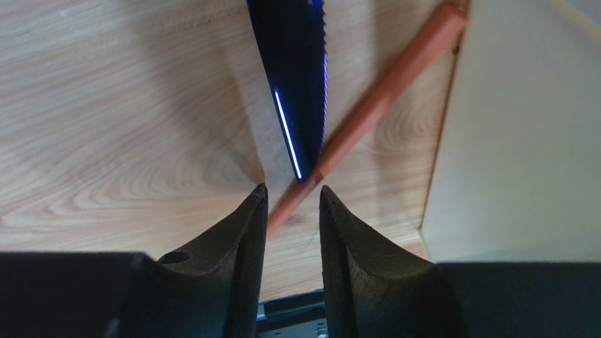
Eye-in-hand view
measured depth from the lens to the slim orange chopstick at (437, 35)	10.3 cm
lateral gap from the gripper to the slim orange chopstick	right by 4.3 cm
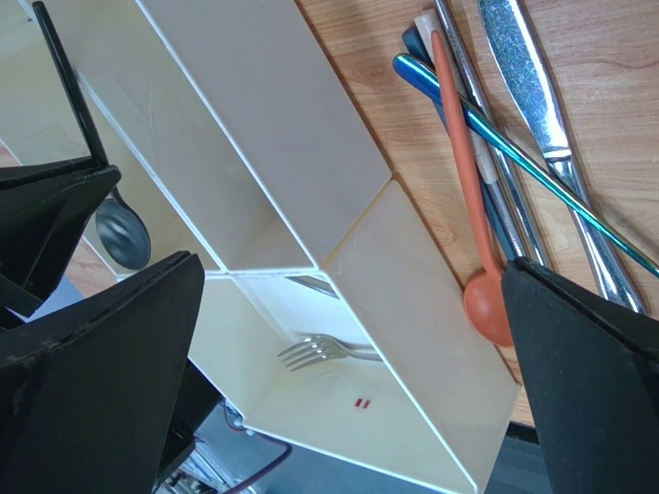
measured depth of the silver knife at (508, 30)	19.2 cm
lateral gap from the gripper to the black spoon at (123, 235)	left by 14.5 cm
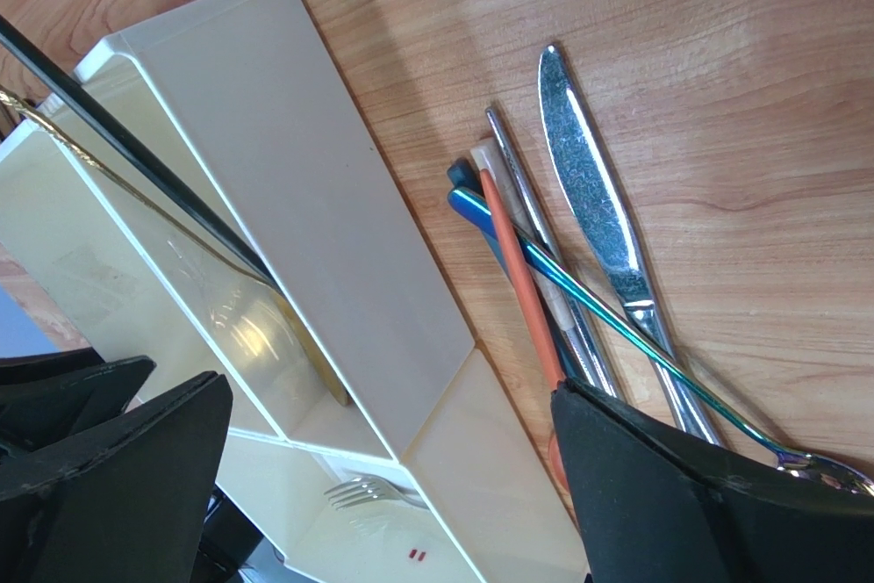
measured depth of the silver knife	17.8 cm
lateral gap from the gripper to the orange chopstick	right by 4.0 cm
